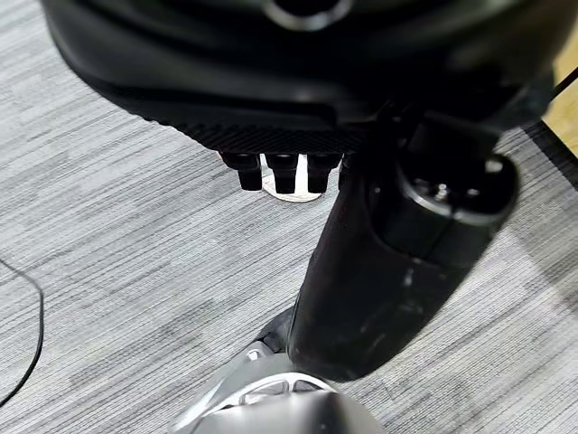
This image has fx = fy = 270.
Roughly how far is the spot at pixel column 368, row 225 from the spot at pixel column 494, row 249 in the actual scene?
74.4 cm

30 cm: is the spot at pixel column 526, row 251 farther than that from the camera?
yes

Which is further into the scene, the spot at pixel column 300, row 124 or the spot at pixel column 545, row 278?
the spot at pixel column 545, row 278

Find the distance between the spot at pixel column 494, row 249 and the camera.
65.8 cm

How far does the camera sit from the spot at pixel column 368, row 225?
6.1 cm

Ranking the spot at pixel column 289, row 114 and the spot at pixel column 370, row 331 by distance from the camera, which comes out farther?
the spot at pixel column 370, row 331

